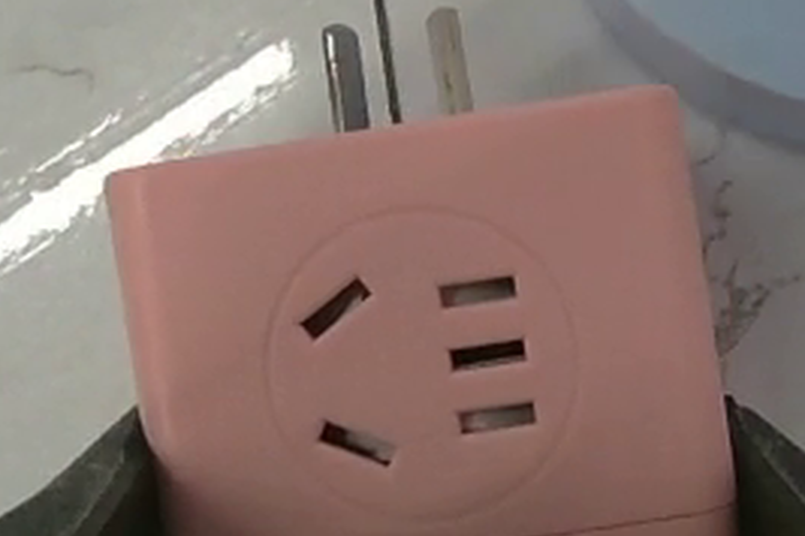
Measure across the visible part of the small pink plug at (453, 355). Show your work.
True span: about 5.8 cm
Edges: (141, 402), (711, 317)
Apparent span = sqrt((711 - 141)^2 + (402 - 317)^2) = 576 px
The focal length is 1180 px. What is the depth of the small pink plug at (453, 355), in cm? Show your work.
Distance = focal length * true span / apparent span = 1180 * 5.8 / 576 = 11.9 cm
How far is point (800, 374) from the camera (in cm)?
17.5
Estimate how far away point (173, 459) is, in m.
0.123
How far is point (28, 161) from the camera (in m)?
0.185
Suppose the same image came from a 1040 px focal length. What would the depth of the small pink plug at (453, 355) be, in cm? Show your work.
Distance = focal length * true span / apparent span = 1040 * 5.8 / 576 = 10.5 cm
